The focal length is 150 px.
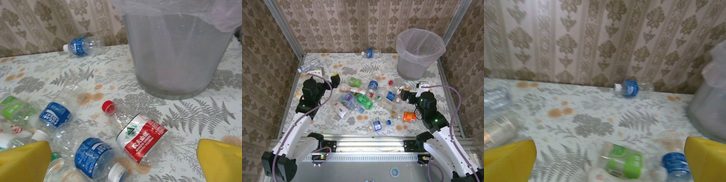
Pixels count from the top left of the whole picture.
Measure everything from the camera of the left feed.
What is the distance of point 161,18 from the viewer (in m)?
0.24

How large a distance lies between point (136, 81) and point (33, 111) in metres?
0.29

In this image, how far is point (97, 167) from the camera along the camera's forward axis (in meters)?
0.24

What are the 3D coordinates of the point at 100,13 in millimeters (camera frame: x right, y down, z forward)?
(-79, -279, 531)

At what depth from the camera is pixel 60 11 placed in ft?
1.76

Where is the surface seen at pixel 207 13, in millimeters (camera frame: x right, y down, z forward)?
(120, -108, 204)

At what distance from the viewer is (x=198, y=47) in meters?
0.26

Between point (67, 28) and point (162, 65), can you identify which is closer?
point (162, 65)

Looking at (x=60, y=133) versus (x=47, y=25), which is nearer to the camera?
(x=60, y=133)

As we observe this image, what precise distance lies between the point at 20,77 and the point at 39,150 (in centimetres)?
59.8

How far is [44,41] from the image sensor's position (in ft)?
2.07

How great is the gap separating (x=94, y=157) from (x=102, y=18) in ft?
1.59

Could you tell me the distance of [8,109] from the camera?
14.74 inches

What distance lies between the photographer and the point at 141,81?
0.40 m

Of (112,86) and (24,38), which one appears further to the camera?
(24,38)

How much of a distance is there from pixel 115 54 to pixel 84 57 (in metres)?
0.13

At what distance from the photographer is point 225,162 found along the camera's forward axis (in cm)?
7.0

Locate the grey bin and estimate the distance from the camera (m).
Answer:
[178, 53], 0.273 m
